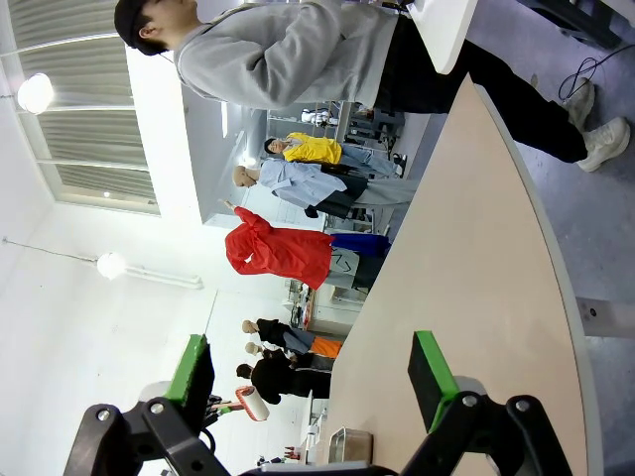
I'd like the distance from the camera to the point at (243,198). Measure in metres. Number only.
4.82
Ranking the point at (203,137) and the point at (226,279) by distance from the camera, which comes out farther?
point at (226,279)
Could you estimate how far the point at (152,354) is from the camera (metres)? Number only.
3.84
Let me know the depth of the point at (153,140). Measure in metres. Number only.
3.34
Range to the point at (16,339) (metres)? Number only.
3.06
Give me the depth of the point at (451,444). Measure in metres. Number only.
0.08
